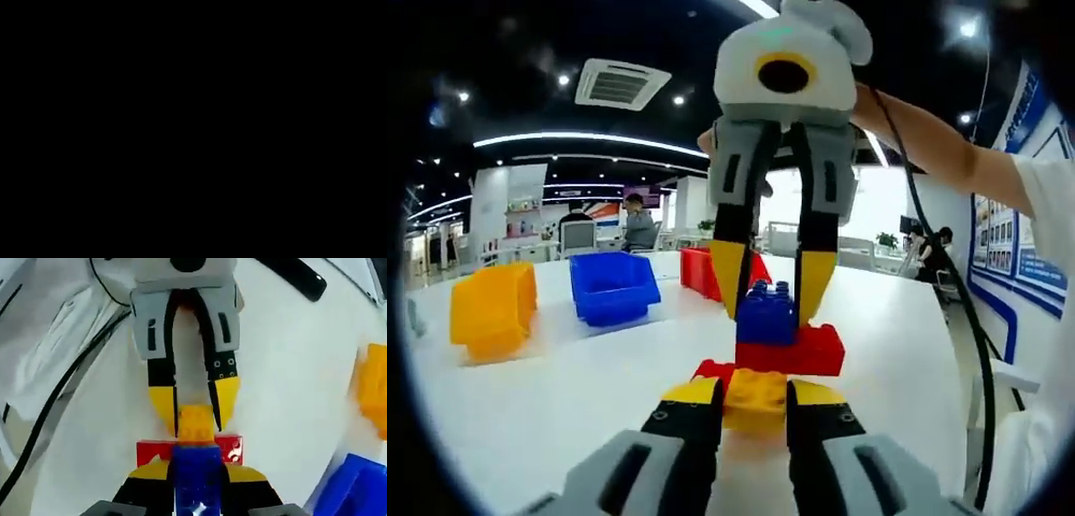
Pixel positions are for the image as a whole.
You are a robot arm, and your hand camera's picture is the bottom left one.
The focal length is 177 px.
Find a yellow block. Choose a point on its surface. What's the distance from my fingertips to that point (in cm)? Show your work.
Where the fingertips would meet: at (212, 451), depth ≈ 12.8 cm
Yellow block: at (196, 422), depth ≈ 14.8 cm
Forward = object depth − fingertip depth = 14.8 − 12.8 = 2.0 cm
Right of the fingertips ≈ -1.2 cm
Down from the fingertips ≈ -1.8 cm
Distance = √(forward² + right² + down²) = √(2.0² + (-1.2)² + (-1.8)²) = 2.9 cm
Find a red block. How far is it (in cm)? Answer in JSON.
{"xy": [149, 451], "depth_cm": 14.9}
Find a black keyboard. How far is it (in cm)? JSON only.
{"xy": [293, 266], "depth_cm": 23.4}
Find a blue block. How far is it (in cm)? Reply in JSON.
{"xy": [197, 492], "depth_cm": 9.9}
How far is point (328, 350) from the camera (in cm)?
21.3
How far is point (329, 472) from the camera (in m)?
0.176
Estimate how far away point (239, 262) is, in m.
0.241
